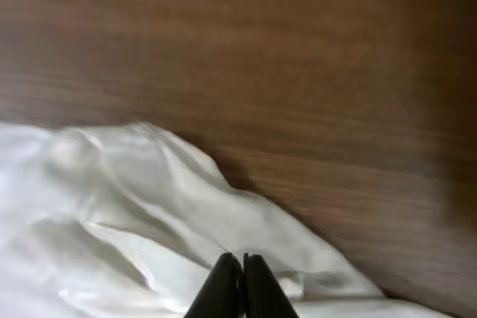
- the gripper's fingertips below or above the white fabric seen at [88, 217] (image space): below
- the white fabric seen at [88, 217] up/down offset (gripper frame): 2.5 centimeters down
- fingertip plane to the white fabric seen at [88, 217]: 5.9 centimeters
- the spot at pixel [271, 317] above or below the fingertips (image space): below
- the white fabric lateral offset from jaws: 7.8 centimeters to the left
